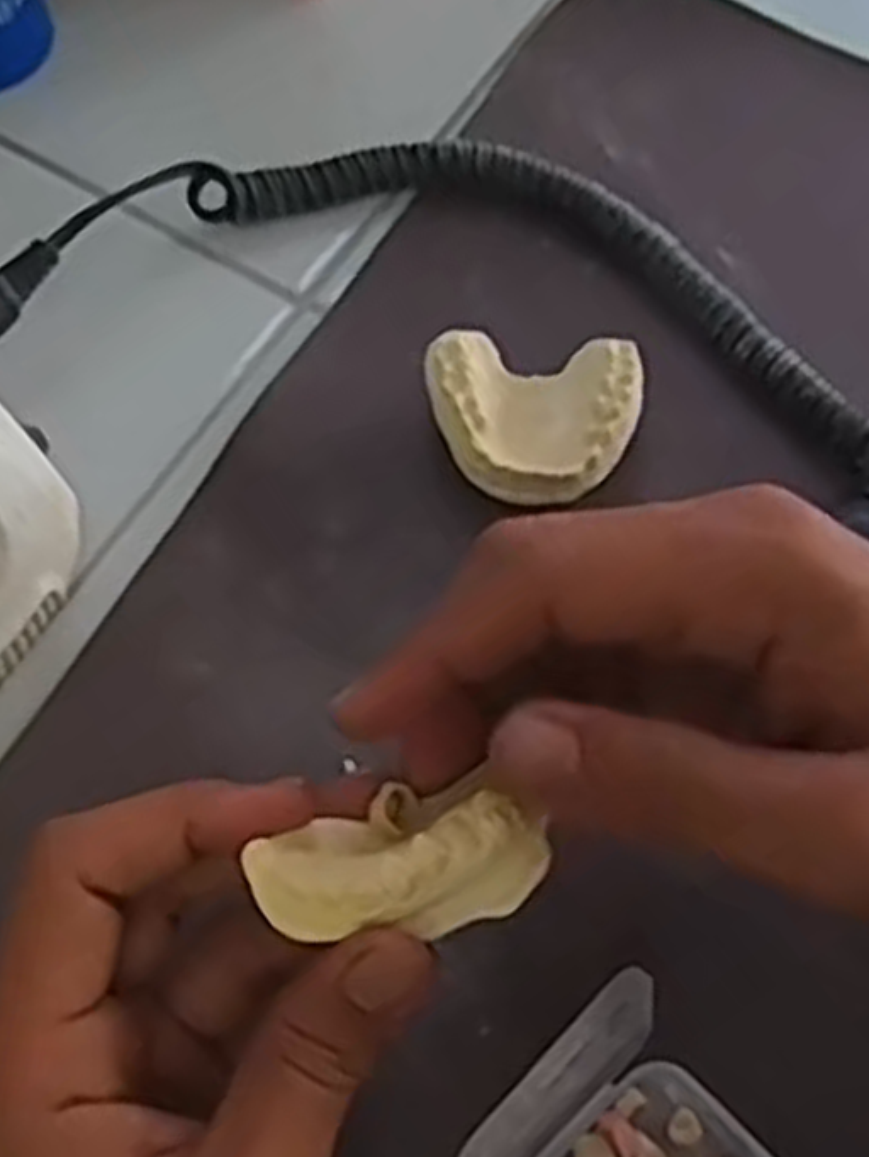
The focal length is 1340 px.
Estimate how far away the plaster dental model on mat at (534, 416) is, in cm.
38.4
